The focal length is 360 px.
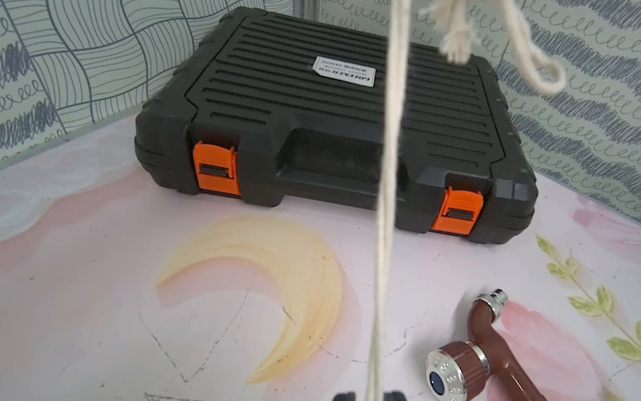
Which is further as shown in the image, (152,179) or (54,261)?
(152,179)

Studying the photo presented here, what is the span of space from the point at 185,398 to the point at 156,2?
41.2cm

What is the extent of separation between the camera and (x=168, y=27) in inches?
19.05

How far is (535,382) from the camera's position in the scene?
0.263m

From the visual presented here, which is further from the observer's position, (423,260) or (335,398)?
(423,260)

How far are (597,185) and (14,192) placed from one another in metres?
0.687

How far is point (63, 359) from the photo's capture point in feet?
0.880

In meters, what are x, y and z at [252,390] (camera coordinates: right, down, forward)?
(-0.046, 0.125, 0.257)

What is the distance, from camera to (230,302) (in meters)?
0.301

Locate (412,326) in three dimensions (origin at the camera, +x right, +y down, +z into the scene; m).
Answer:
(0.079, 0.100, 0.292)

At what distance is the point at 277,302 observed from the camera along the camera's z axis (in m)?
0.303

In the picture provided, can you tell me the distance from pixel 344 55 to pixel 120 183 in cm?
27.6

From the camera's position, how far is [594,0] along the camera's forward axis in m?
0.381

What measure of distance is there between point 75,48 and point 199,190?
0.671 ft

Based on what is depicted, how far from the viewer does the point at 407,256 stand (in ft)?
1.115

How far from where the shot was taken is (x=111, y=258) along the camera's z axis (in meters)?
0.324

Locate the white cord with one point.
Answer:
[389,122]

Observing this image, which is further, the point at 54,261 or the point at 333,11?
the point at 333,11
